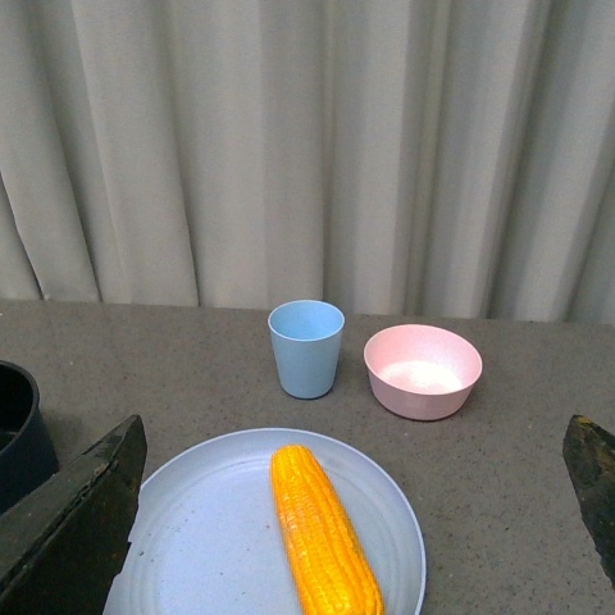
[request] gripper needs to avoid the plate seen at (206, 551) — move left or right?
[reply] right
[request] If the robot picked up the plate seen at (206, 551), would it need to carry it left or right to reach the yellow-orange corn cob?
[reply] right
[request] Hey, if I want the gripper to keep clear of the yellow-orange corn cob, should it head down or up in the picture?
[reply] up
